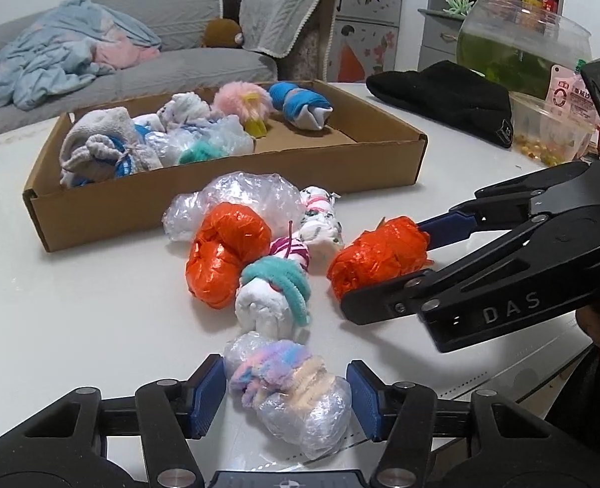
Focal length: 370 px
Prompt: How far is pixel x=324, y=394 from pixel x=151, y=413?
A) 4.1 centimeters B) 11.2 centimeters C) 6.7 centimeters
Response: C

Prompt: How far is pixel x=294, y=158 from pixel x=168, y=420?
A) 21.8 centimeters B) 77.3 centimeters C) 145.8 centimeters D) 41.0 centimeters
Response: A

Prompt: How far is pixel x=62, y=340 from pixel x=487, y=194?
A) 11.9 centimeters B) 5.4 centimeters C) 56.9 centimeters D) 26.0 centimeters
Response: D

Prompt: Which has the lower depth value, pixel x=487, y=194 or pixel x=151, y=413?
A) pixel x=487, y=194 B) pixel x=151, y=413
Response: B

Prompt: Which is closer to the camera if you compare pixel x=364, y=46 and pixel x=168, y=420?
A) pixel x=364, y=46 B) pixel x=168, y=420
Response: B

